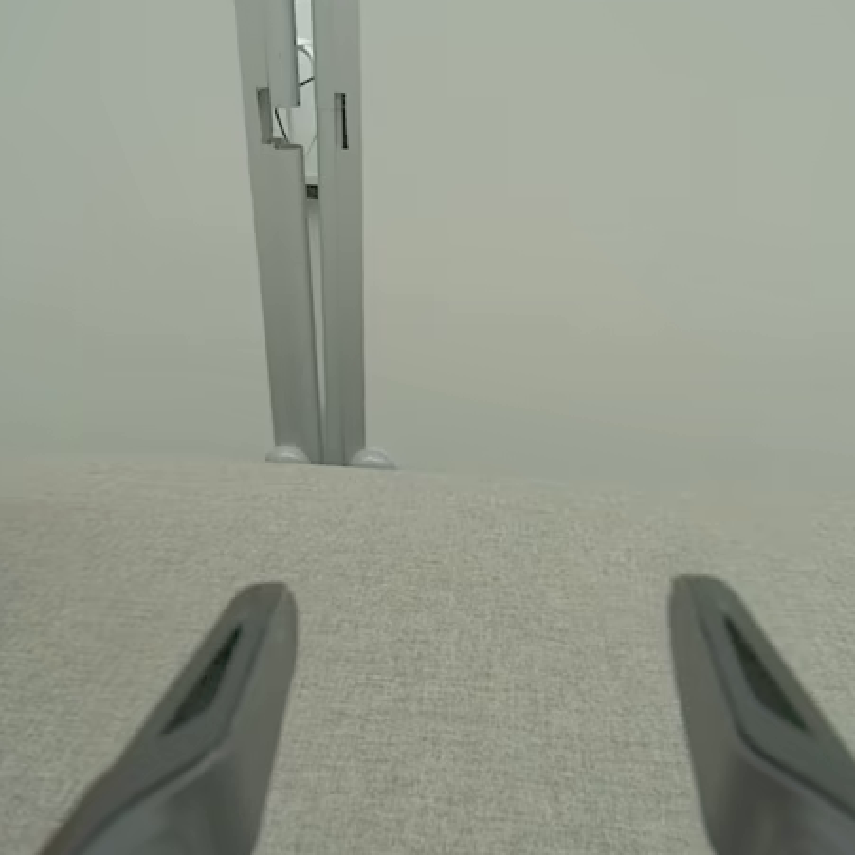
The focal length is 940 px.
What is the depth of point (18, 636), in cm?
30.4
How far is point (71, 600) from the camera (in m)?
0.325
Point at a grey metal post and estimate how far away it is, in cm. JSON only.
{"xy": [287, 237], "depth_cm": 67.3}
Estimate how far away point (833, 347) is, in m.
0.672
